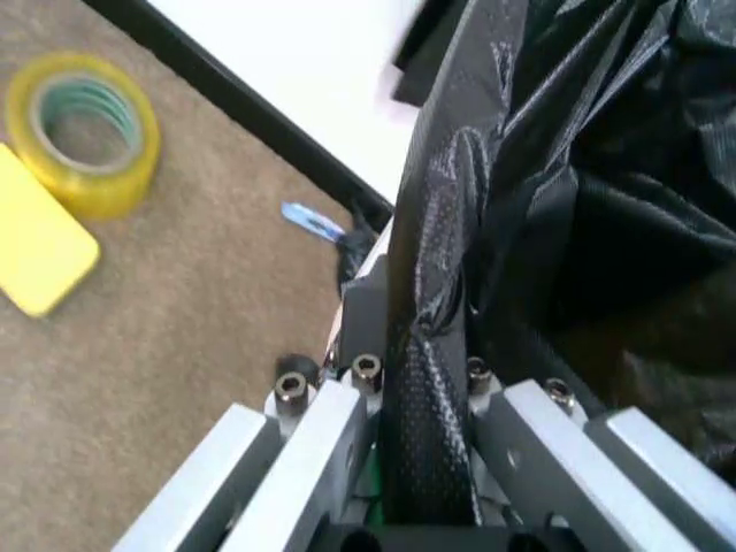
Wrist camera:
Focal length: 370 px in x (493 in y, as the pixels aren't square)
Of the yellow block at pixel x=40, y=246 and the tape roll at pixel x=86, y=131, the one with the larger depth is the tape roll.
The distance from the camera to the point at x=378, y=144 is 20.1 in.
The distance from the camera to the point at x=263, y=297 is 18.7 in.
